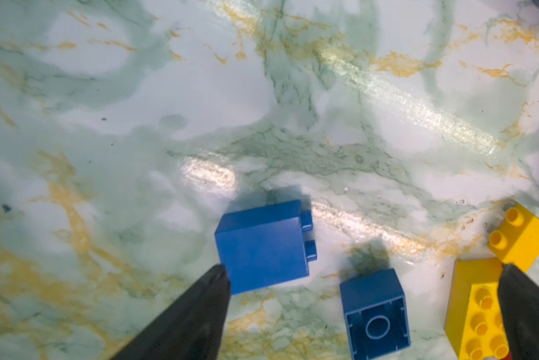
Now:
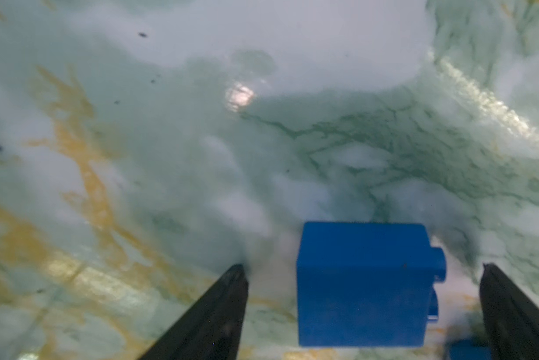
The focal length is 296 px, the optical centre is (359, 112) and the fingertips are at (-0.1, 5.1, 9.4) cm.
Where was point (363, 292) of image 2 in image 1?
[260, 243]
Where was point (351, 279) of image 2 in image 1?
[250, 236]
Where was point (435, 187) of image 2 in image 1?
[299, 173]
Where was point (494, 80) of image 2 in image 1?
[314, 105]
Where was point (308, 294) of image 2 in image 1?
[227, 260]
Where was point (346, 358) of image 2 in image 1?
[275, 315]
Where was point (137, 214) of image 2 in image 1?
[107, 234]
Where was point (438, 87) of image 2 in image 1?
[283, 115]
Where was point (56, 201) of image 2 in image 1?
[49, 238]
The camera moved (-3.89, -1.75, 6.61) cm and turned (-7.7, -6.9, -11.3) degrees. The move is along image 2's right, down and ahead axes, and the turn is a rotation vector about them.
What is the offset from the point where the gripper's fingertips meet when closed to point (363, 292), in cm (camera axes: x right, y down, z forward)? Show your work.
In image 1: (260, 243)
Lens distortion: small
Without the rotation = (260, 243) rotated by (7.7, 6.9, 11.3) degrees = (284, 178)
Parallax in y = 178 - 292 = -114 px
Pixels from centre = 178 - 112 = 66 px
Depth = (focal length × move down - pixels from centre × move ahead) / parallax = (296 × (-1.75) - 66 × 6.61) / (-114) = (-518 - 436.26) / (-114) = -954.26 / (-114) = 8.4 cm
Right of the camera ≈ 0.1 cm
Down from the camera ≈ 4.8 cm
Offset = (right, down, depth) - fingertips = (0.1, 4.8, 8.4) - (-0.1, 5.1, 9.4) = (0.2, -0.3, -1.0) cm
Between the fingers? yes
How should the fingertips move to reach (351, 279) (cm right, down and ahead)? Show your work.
In image 1: (250, 236)
Lens distortion: small
Without the rotation = (250, 236) rotated by (7.7, 6.9, 11.3) degrees = (276, 170)
Parallax in y = 170 - 279 = -109 px
Pixels from centre = 170 - 112 = 58 px
Depth = (focal length × move down - pixels from centre × move ahead) / parallax = (296 × (-1.75) - 58 × 6.61) / (-109) = (-518 - 383.38) / (-109) = -901.38 / (-109) = 8.3 cm
Right of the camera ≈ -0.2 cm
Down from the camera ≈ 4.4 cm
Offset = (right, down, depth) - fingertips = (-0.2, 4.4, 8.3) - (-0.1, 5.1, 9.4) = (-0.1, -0.7, -1.1) cm
Between the fingers? maybe
